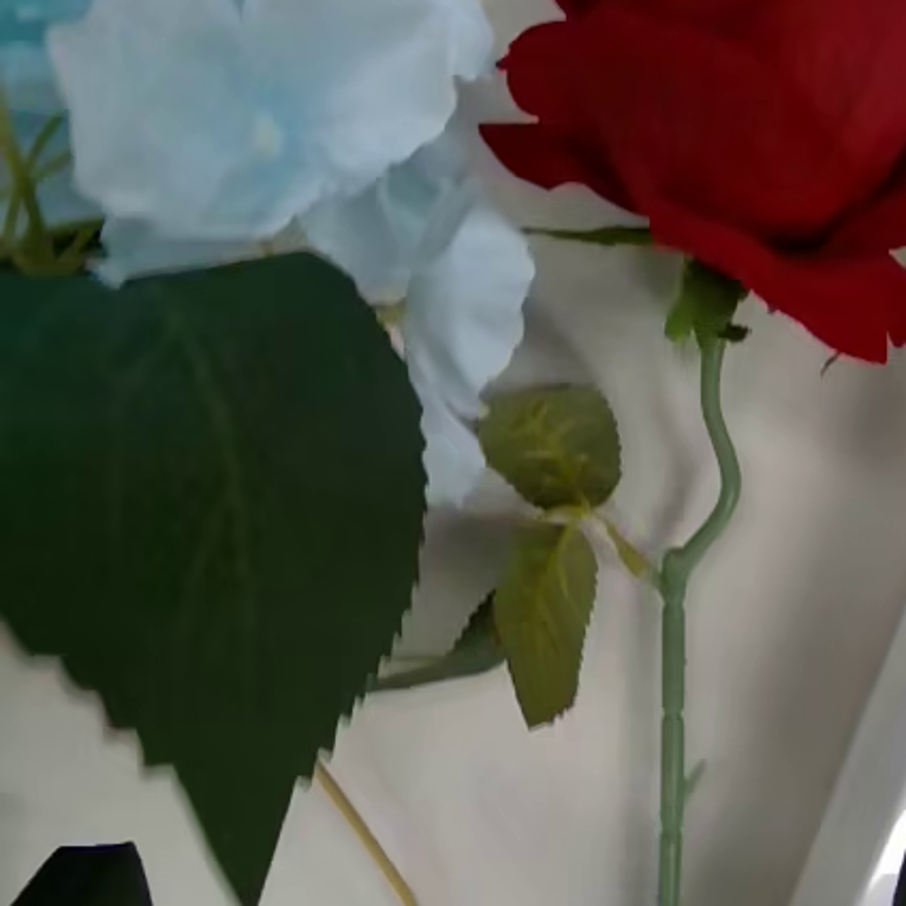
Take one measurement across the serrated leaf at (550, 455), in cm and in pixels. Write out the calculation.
True size ≈ 3.0 cm
Edge pixels: (545, 388), (555, 507)
Size in the image = √((555 - 545)² + (507 - 388)²) = 119 px
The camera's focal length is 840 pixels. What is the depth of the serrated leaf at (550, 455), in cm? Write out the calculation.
Distance from the camera = focal length × true size / size in the image = 840 × 3.0 / 119 = 21.2 cm
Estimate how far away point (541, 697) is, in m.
0.164
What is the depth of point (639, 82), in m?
0.132
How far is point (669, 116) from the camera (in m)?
0.134
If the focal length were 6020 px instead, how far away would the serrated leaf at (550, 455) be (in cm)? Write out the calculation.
Distance from the camera = focal length × true size / size in the image = 6020 × 3.0 / 119 = 151.8 cm
